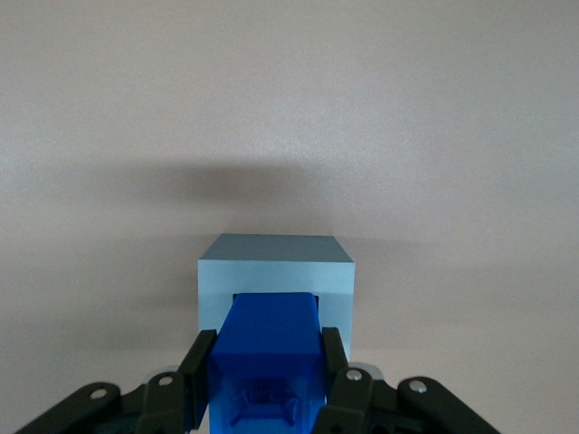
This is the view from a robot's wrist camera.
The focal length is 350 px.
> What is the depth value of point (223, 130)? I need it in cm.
26.7 cm
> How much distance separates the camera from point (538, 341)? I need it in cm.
29.8 cm
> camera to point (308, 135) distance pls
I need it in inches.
10.6 in
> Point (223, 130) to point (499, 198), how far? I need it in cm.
22.8 cm
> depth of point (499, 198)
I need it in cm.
28.2 cm
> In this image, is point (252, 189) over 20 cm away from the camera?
yes
